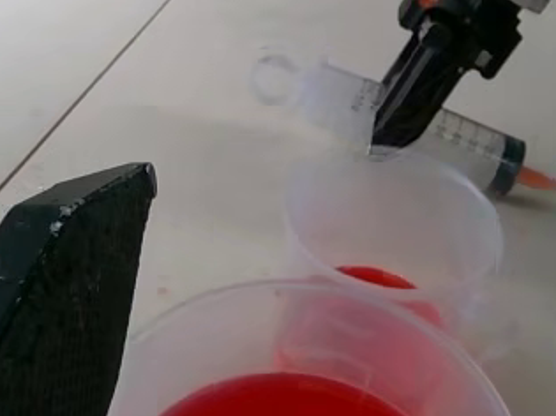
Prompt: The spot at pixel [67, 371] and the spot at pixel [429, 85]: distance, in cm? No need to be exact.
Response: 28 centimeters

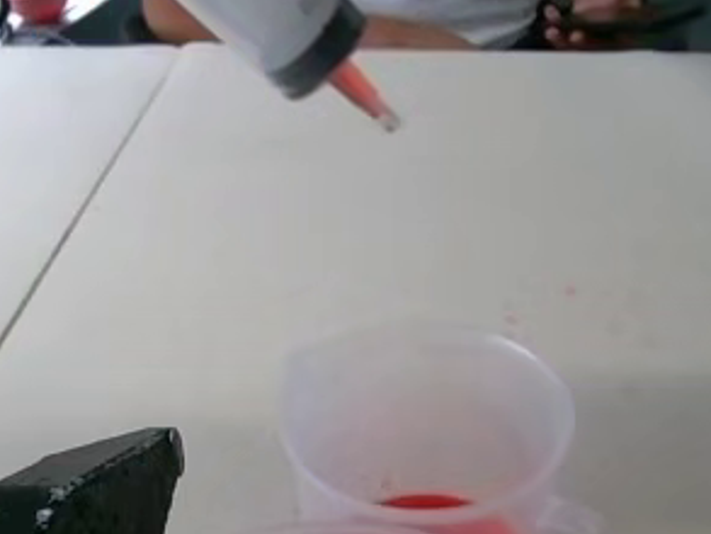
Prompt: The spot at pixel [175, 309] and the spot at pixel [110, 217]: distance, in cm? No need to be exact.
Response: 10 centimeters

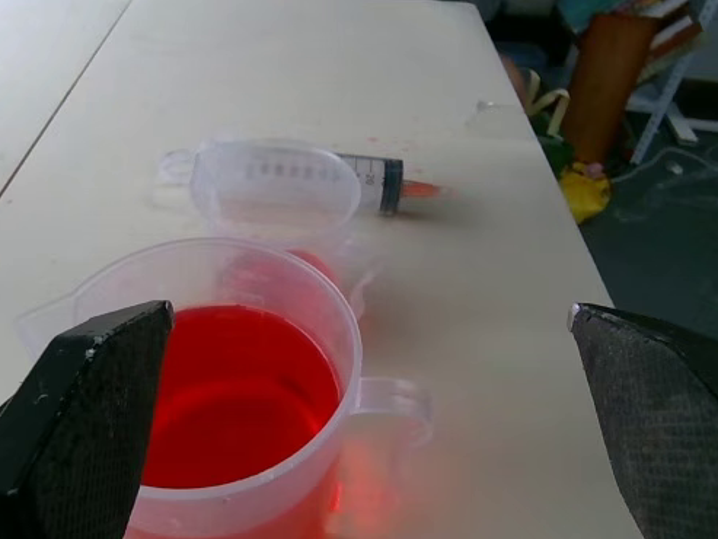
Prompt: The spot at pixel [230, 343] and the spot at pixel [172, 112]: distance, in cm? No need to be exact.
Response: 28 centimeters

